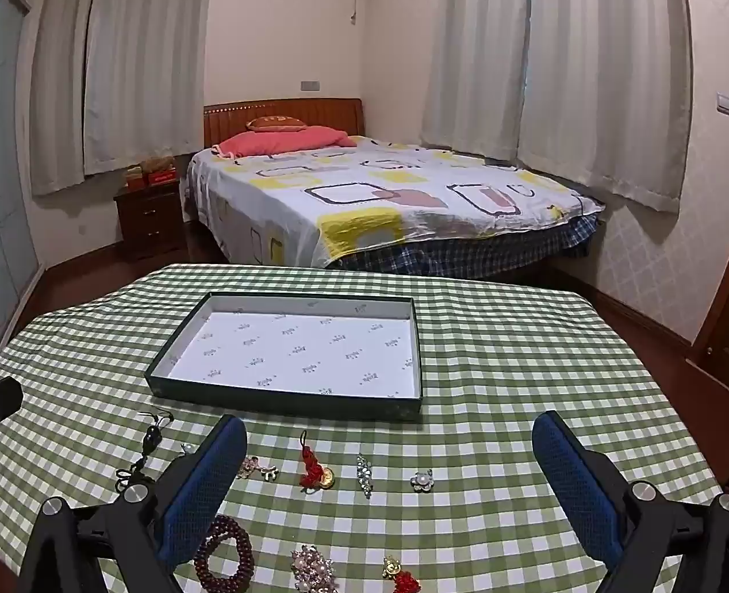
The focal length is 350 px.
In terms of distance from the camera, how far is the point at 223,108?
2.211 metres

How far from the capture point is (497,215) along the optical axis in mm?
1057

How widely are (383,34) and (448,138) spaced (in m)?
1.254

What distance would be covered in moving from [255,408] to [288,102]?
2748 mm

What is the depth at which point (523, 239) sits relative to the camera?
1.141 meters

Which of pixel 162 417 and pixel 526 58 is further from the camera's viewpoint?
pixel 526 58

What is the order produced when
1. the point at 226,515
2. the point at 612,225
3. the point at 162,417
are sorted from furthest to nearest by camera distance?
1. the point at 612,225
2. the point at 162,417
3. the point at 226,515

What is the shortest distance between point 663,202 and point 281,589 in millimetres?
1759

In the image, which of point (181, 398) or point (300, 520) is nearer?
point (300, 520)

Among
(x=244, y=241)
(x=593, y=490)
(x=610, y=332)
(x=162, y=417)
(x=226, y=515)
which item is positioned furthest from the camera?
(x=244, y=241)

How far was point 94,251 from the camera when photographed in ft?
6.735

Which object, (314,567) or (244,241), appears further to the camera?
(244,241)

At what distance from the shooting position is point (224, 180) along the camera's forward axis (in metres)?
1.443

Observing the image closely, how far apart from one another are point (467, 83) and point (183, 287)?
1.933 meters

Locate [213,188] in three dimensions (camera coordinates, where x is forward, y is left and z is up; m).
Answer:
(1.577, 0.751, 0.537)

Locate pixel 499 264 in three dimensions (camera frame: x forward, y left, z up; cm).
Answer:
(113.2, -45.4, 11.1)

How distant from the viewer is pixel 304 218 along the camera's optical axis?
2.535ft

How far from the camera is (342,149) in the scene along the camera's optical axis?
2.130 meters

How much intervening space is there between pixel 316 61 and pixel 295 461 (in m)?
3.065

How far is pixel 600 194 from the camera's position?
4.608 feet

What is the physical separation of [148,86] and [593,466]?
2756mm

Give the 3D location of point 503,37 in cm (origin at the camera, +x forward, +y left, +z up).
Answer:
(144.7, -72.9, 145.7)

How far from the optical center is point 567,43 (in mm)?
1184
